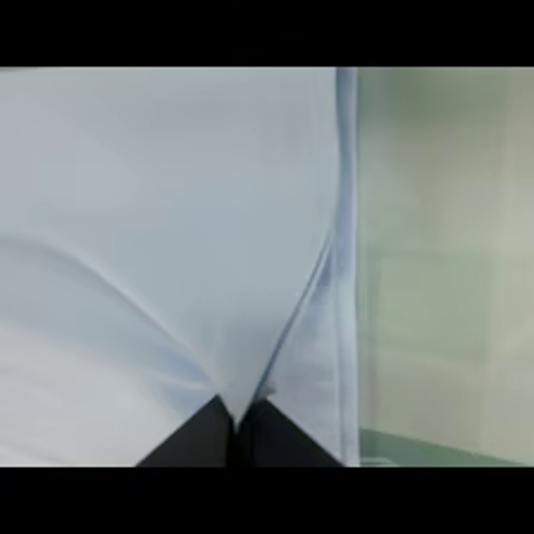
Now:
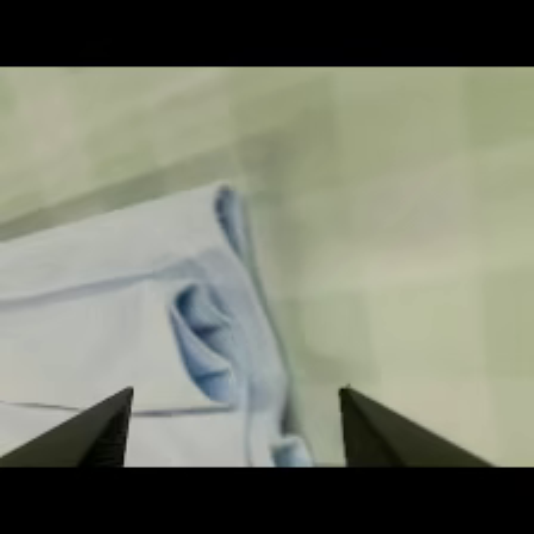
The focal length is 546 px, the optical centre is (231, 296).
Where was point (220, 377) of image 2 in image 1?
moved
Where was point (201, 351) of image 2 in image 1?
moved
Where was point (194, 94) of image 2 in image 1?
out of view
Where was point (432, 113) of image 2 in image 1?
out of view
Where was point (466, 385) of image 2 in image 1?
out of view
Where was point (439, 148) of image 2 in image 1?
out of view
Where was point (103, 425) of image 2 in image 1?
on the gripper
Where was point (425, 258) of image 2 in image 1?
out of view
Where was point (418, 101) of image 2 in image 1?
out of view
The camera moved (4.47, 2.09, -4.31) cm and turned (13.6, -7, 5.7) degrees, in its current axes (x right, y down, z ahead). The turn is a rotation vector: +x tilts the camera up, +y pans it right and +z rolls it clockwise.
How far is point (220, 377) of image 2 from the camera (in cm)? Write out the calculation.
Same point in image 1: it moved, so can't triangulate
Depth by eye ≈ 26.4 cm
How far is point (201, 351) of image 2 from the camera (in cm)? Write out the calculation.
Same point in image 1: it moved, so can't triangulate
Depth by eye ≈ 26.4 cm
